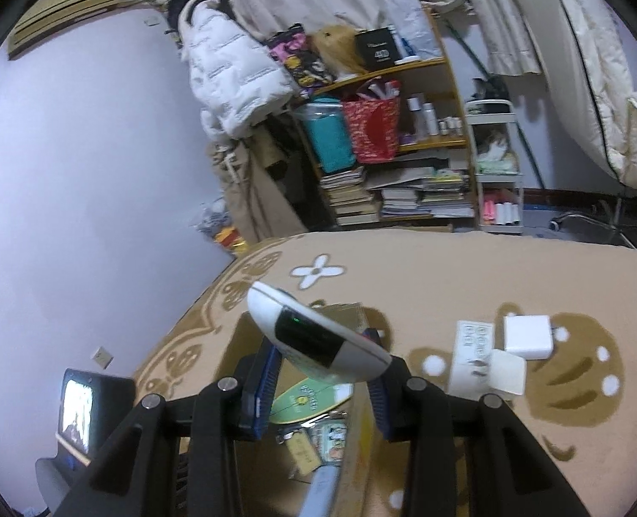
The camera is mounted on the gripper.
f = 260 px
please estimate depth for the white remote at (318, 340)
Give it in centimeters. 7.3 cm
What is the depth value of the power strip at (498, 355), in centimeters? 21.0 cm
Work out whether the spot at (175, 75) or the spot at (119, 133) is the more distant one. the spot at (175, 75)
Checking: how far is the spot at (527, 185) from my camera right now, in centimeters? 94.8 cm
Please compare the spot at (498, 116) and the spot at (399, 287) and say which is nearer to the camera. the spot at (399, 287)
